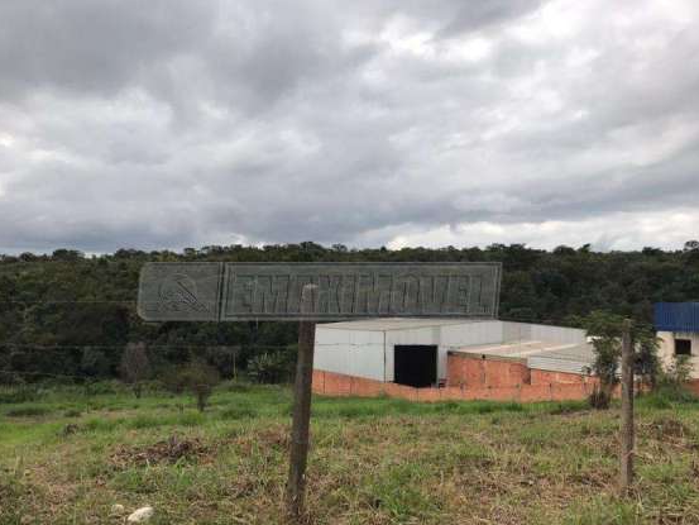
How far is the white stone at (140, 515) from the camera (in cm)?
427.9
